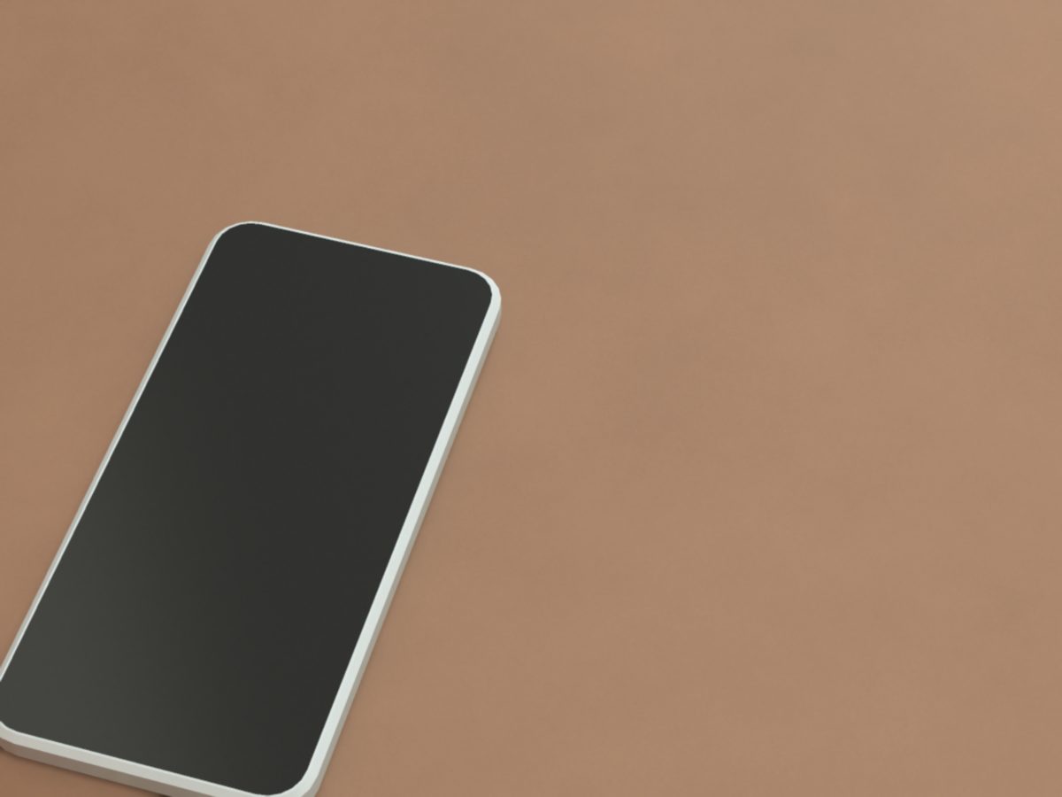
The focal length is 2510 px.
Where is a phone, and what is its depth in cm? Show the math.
Pixel: (250, 519)
Opposite edges: (104, 457), (402, 573)
Span in the image = √((402 - 104)² + (573 - 457)²) = 320 px
Real span ≈ 7.3 cm
Depth = focal length · real span / span in the image = 2510 · 7.3 / 320 = 57.3 cm
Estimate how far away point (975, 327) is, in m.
0.59
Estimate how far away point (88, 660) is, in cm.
52.4
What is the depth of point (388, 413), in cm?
56.5
